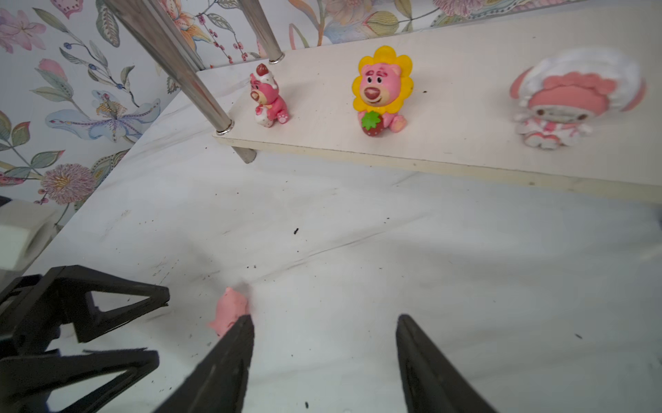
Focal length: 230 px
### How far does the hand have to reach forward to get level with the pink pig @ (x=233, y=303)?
Still 10.6 centimeters.

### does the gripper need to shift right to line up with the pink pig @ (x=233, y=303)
no

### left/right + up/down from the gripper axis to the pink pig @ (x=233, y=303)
Move the gripper 9.0 centimeters to the left and 11.4 centimeters down.

